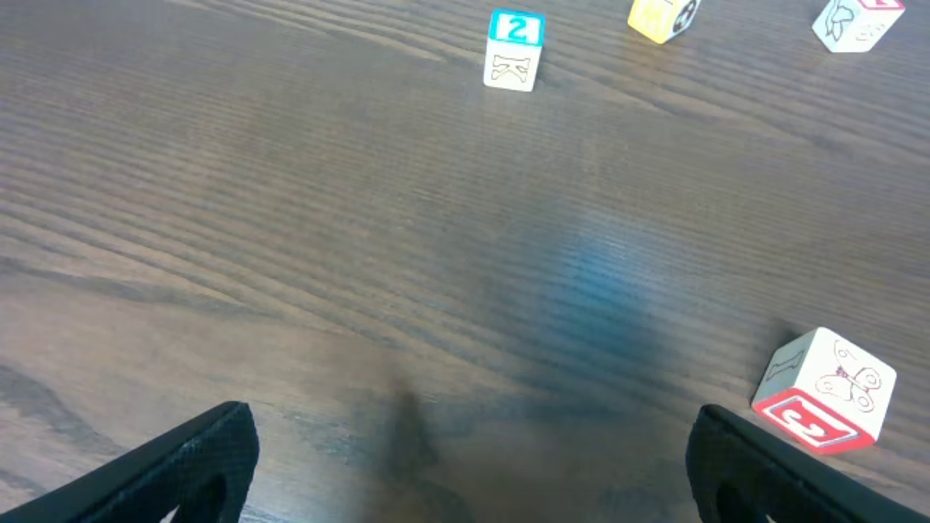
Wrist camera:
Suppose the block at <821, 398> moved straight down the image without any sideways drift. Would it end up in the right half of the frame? yes
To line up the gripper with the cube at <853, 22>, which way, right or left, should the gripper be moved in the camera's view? right
